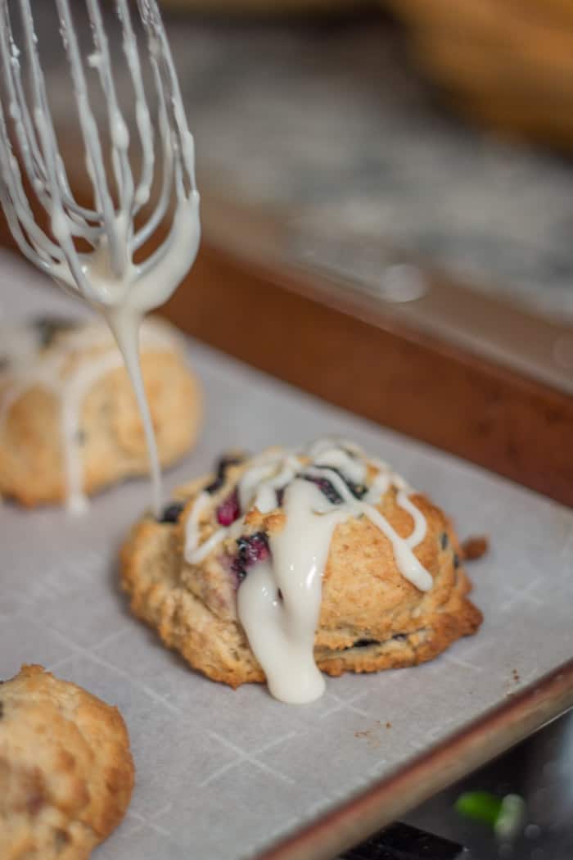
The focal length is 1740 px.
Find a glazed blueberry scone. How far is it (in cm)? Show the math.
Pixel: (299, 570)
Opposite edges: (121, 568), (466, 578)
Size in pixels = sqrt((466 - 121)^2 + (578 - 568)^2) = 345 px
Real size: about 8.0 cm
Depth = focal length * real size / size in pixels = 1740 * 8.0 / 345 = 40.3 cm
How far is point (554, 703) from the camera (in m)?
0.385
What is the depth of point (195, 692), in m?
0.400
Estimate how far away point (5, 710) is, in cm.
36.1
